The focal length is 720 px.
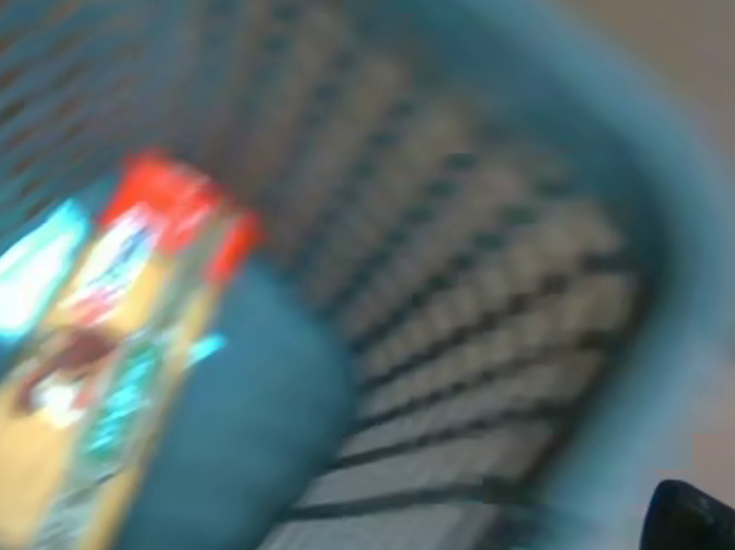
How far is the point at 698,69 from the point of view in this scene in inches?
19.83

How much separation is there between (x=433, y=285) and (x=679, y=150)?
0.142 metres

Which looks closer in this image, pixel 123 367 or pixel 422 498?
pixel 422 498

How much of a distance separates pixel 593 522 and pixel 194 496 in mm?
262

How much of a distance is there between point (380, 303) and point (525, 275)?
0.109 meters

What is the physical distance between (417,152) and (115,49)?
163 mm

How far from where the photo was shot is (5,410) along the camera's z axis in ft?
1.154

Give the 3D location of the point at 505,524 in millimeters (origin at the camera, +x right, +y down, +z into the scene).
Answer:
(38, 70, 205)

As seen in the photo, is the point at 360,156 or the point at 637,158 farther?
the point at 360,156

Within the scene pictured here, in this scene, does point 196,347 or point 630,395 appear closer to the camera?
point 630,395

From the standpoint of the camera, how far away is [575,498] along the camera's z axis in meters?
0.197

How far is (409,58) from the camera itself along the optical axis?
0.299 meters

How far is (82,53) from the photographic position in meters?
0.331

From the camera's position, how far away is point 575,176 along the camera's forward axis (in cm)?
28.6

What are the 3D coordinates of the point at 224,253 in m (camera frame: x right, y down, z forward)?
(-0.090, -0.014, 0.440)

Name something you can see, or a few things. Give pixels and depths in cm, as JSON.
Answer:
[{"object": "packet", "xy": [97, 402], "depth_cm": 37.0}]

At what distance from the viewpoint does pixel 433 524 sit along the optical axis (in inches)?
9.47

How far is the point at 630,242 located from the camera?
271 millimetres
